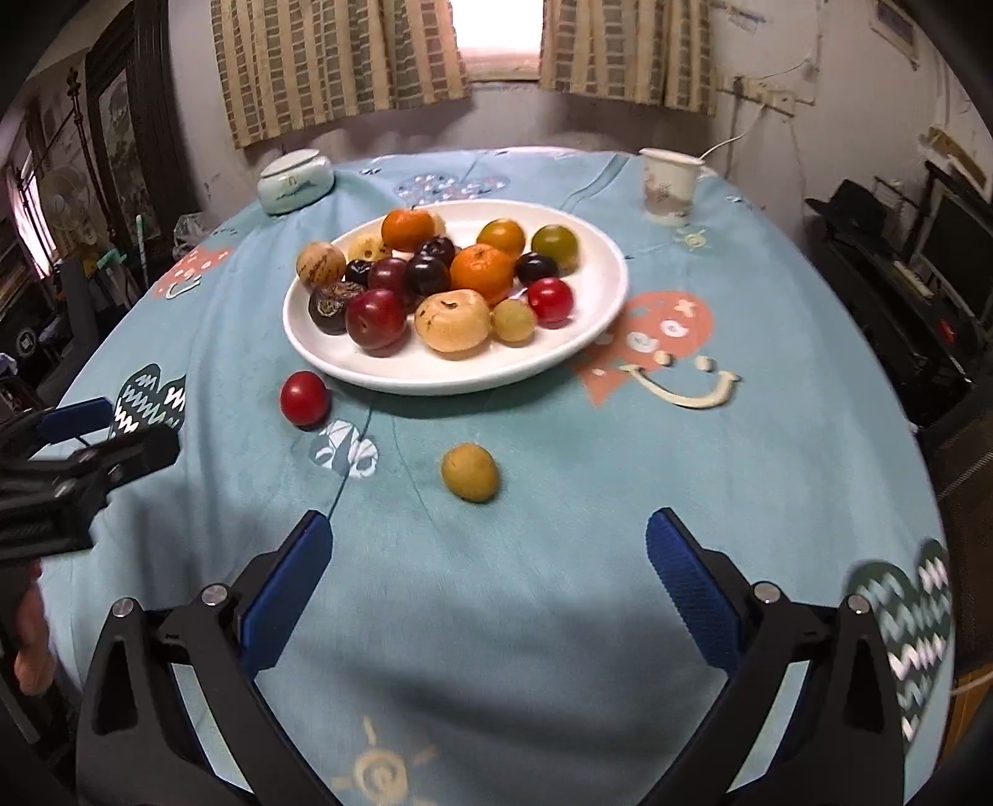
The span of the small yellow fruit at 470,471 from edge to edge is 25 mm.
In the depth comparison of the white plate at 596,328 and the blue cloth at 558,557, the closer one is the blue cloth.
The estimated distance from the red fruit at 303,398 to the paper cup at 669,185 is 401 mm.
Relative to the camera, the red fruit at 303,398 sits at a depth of 203 mm.
